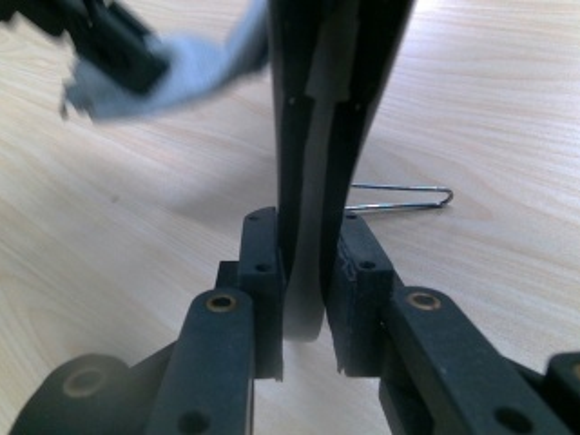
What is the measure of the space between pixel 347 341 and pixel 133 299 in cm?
15.9

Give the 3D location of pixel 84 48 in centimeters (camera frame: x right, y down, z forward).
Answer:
(-9.2, -7.6, 16.9)

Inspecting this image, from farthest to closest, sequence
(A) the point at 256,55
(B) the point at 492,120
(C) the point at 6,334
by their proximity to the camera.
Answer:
(B) the point at 492,120 > (C) the point at 6,334 > (A) the point at 256,55

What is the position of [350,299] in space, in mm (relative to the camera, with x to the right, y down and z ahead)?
(12, 16, 78)

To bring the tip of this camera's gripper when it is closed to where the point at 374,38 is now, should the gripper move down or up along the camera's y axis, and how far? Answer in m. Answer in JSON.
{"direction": "up", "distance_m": 0.029}

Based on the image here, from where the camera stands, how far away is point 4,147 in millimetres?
311

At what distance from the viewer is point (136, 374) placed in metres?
0.061

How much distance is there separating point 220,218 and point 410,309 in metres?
0.170

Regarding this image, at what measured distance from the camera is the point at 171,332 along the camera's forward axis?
0.626 feet

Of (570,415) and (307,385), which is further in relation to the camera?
(307,385)

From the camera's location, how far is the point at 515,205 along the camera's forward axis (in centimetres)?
20.4

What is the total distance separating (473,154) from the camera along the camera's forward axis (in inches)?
8.97

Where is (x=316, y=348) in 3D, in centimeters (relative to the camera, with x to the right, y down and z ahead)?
(1.1, 5.8, 17.6)

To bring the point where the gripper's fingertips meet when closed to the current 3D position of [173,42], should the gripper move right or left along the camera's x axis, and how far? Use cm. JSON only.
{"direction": "left", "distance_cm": 5.7}

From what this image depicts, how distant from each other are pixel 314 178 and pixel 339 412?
0.125 metres

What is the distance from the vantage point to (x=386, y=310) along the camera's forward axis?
76mm

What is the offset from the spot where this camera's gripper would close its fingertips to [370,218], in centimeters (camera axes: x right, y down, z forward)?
(4.1, -0.6, 10.1)

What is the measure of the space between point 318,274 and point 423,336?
30 millimetres

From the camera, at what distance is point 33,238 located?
0.803 feet

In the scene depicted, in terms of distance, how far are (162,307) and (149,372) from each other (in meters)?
0.146

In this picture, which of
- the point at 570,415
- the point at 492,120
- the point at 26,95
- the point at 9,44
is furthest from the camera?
the point at 9,44

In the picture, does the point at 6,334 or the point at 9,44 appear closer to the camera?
the point at 6,334

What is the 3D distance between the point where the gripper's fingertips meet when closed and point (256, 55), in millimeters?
89

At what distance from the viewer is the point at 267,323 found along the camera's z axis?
7.7cm

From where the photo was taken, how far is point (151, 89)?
0.610 ft

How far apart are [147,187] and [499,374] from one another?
0.779 feet

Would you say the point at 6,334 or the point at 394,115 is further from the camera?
the point at 394,115
